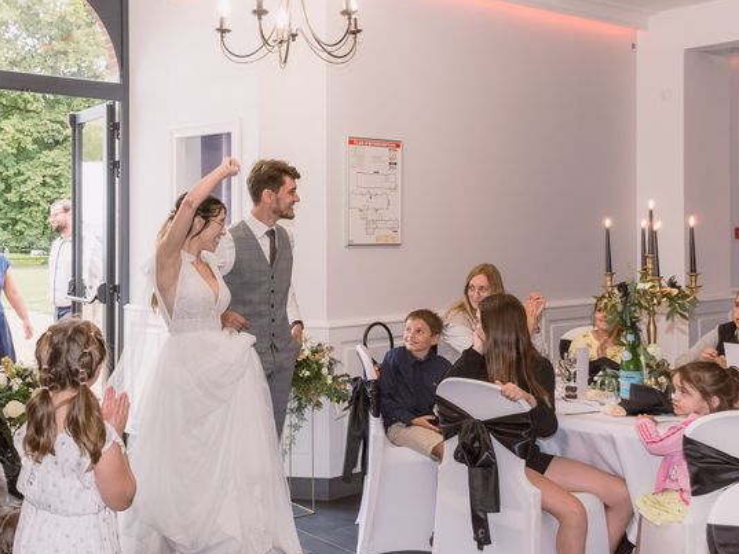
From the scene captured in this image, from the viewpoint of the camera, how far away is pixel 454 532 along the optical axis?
383 cm

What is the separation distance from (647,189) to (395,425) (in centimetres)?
391

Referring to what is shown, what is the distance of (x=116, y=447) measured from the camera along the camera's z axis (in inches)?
104

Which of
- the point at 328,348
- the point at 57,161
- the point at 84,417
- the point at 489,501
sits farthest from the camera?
the point at 57,161

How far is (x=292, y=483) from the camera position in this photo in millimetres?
5706

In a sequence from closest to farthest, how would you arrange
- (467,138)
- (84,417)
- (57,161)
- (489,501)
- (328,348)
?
(84,417) < (489,501) < (328,348) < (467,138) < (57,161)

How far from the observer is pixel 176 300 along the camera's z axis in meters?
3.99

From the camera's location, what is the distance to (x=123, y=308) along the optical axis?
23.2ft

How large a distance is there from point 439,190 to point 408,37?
980mm

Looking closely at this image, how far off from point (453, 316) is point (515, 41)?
2640mm

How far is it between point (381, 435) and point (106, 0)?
410 cm

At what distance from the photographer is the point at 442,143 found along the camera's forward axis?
6.33 m

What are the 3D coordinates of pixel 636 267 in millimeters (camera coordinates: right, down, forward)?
(2106, -75, 7751)

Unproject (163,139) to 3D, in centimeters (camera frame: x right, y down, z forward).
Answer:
(-143, -96, 675)

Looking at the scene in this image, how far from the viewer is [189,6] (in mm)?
6485

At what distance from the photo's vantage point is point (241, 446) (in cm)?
399

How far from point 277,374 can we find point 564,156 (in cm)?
343

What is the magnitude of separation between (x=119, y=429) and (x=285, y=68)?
136 inches

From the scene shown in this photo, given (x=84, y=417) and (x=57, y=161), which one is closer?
(x=84, y=417)

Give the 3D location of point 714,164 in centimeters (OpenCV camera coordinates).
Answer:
(272, -89, 778)

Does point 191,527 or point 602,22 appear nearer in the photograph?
point 191,527

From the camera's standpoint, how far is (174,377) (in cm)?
399

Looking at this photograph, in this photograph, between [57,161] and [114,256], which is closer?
[114,256]
